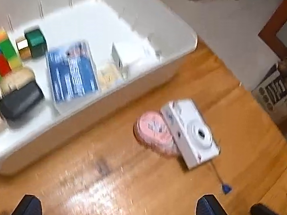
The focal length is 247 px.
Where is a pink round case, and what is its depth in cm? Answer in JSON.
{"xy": [153, 130], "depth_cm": 30.0}
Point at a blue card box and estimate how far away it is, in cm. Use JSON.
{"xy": [72, 72], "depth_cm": 27.3}
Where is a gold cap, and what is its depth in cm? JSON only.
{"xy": [23, 48], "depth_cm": 31.3}
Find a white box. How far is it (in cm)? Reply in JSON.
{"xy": [126, 54], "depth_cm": 32.5}
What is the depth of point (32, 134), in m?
0.213
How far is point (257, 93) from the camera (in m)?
1.116
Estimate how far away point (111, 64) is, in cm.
31.6
